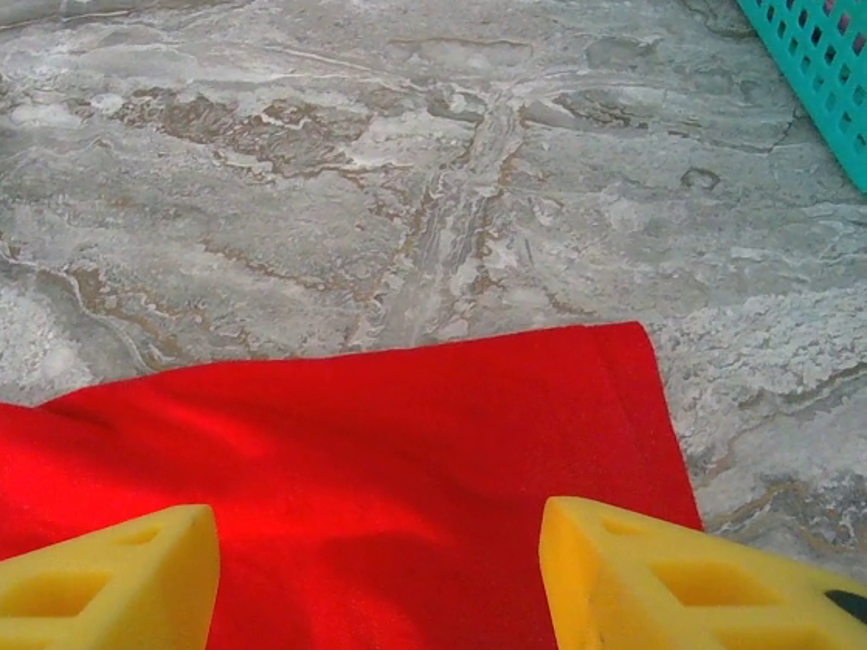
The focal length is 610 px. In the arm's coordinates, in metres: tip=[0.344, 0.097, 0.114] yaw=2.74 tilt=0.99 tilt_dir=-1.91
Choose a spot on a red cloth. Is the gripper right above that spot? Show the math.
Red cloth: pixel (379, 486)
Where the gripper would land: (412, 590)
Gap right in the image ~ -0.008 m
Gap up in the image ~ 0.029 m
Image right, in the arm's axes = (cos(yaw), sin(yaw)) = (cos(2.74), sin(2.74)) = (-0.920, 0.391)
Image up, in the arm's axes = (-sin(yaw), cos(yaw)) = (-0.391, -0.920)
Move = gap right * image right + gap up * image up = -0.008 * (-0.920, 0.391) + 0.029 * (-0.391, -0.920) = (-0.004, -0.030) m
Goal = tip + move = (0.344, 0.097) + (-0.004, -0.030) = (0.340, 0.067) m
Distance to move = sqrt((-0.004)**2 + (-0.030)**2) = 0.030 m
Lined up (within 0.02 m)? 0.030 >= 0.02, so no
